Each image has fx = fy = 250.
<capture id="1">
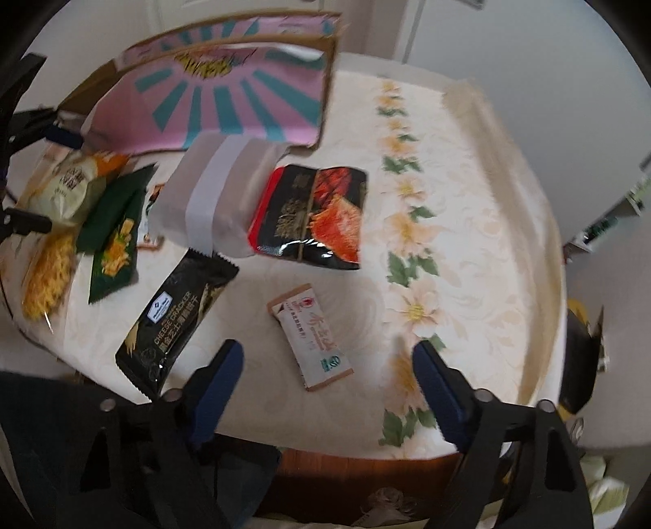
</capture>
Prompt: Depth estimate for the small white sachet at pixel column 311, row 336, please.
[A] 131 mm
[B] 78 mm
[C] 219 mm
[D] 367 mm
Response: [A] 131 mm

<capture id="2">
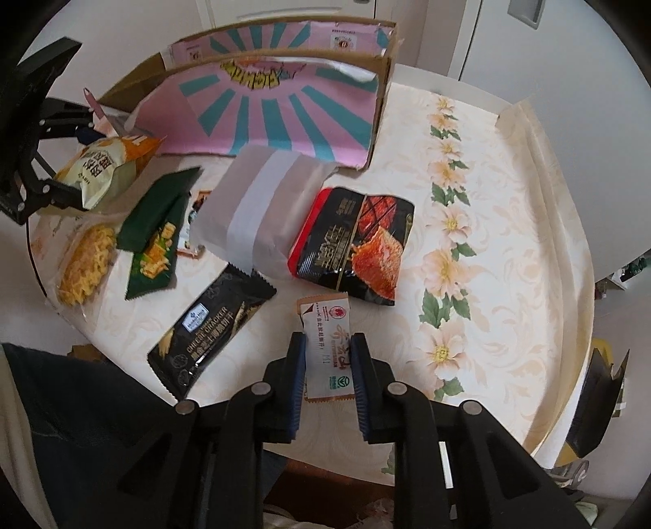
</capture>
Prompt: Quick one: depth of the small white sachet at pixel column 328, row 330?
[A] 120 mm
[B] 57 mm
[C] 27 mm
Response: [A] 120 mm

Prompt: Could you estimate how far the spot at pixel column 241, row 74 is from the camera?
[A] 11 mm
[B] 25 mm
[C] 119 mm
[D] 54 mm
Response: [C] 119 mm

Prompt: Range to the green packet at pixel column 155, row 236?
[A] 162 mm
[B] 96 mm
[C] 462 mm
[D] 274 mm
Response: [A] 162 mm

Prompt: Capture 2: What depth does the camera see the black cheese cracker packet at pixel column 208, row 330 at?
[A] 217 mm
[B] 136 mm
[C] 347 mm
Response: [B] 136 mm

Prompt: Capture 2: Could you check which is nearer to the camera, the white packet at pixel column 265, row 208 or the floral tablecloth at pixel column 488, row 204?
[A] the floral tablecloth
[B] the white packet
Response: [B] the white packet

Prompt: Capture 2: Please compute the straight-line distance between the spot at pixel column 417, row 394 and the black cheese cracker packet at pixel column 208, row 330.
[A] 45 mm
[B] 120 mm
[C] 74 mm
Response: [B] 120 mm

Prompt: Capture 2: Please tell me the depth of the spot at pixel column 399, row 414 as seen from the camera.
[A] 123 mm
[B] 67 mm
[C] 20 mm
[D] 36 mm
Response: [B] 67 mm

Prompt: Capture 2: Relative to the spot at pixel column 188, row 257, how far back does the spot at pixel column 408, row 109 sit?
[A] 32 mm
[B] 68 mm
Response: [B] 68 mm

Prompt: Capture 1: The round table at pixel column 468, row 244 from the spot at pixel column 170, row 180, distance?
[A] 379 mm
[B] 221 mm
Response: [B] 221 mm

